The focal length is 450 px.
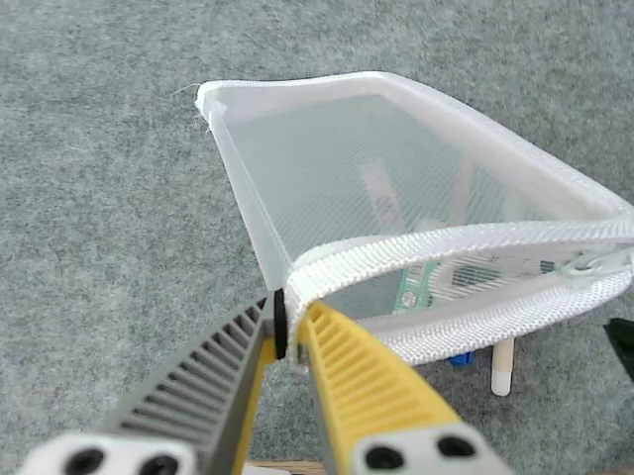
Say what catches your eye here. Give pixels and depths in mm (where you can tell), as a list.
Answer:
- pale stick (502, 367): 283 mm
- blue pen (458, 359)
- glue stick (421, 287)

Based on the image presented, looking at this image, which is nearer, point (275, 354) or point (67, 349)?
point (275, 354)

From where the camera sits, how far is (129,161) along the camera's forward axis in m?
0.275

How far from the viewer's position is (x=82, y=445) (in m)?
0.071

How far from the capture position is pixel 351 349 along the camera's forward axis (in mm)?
104

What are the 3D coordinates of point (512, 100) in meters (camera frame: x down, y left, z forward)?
(-0.090, -0.138, 0.304)

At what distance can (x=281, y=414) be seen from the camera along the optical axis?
0.272m

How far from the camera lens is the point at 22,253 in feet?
0.870

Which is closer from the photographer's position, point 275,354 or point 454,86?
point 275,354

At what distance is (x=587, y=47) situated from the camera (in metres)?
0.313

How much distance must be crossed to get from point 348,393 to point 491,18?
0.996 ft

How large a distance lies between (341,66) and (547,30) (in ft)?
0.485

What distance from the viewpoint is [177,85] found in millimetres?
282

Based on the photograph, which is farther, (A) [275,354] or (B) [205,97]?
(B) [205,97]

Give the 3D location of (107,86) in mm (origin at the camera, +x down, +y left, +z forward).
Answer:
(-90, 123, 278)

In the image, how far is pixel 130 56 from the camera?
0.281 m

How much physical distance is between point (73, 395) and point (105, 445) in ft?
0.736

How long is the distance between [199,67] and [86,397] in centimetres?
20.9
